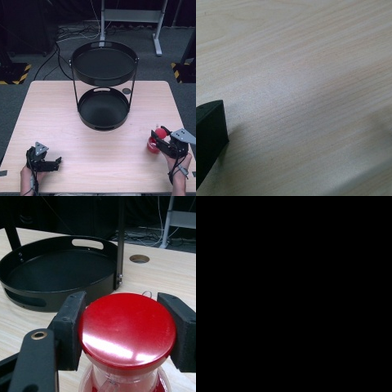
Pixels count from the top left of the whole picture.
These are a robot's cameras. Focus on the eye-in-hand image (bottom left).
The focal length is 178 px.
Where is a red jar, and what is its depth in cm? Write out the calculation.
Location: (127, 331)
Edges: (81, 342), (174, 342)
Size in pixels = 174 - 81 = 93 px
True size ≈ 3.6 cm
Distance = focal length * true size / size in pixels = 178 * 3.6 / 93 = 6.9 cm
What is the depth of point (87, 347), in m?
0.066
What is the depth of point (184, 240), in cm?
209.7
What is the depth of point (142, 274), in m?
0.382
